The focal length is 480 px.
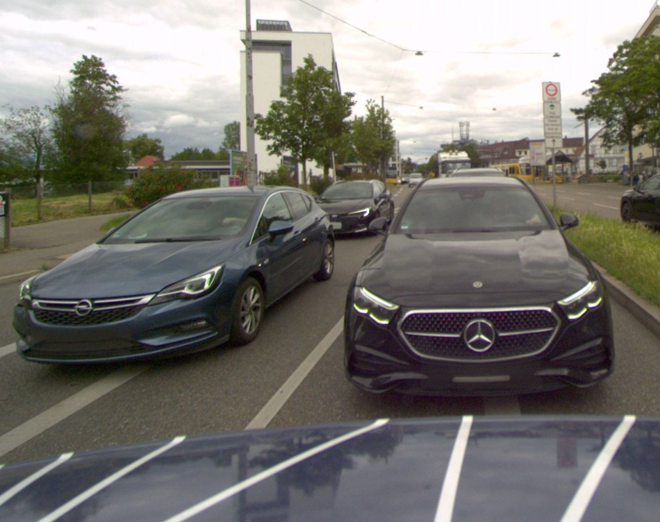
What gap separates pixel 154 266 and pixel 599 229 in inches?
315

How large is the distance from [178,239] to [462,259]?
13.8 ft

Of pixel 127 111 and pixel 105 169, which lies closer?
pixel 105 169

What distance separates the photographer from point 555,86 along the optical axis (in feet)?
40.8

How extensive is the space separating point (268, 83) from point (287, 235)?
247 ft

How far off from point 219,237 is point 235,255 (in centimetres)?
64

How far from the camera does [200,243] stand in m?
7.02

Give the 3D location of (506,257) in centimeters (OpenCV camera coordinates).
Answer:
(143, 0, 375)

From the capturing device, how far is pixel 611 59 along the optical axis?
33.3 m

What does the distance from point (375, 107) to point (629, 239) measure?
5001 cm

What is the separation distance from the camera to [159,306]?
14.4 ft

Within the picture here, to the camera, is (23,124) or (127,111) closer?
(23,124)

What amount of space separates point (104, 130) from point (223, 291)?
5619cm

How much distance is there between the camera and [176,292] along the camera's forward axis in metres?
4.50

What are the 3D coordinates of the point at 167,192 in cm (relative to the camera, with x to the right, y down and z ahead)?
(-480, -227, 1705)

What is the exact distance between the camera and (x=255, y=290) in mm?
5155

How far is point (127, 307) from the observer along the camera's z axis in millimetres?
4402

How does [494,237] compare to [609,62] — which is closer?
[494,237]

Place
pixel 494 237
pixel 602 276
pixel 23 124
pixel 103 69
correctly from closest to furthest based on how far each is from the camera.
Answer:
pixel 494 237 < pixel 602 276 < pixel 23 124 < pixel 103 69

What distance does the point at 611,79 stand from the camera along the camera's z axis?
37.9 m

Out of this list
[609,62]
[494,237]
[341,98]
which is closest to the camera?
[494,237]

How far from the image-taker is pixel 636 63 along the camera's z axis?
3092 centimetres

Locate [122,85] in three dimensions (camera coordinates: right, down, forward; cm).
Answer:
(-2294, -2071, 6216)
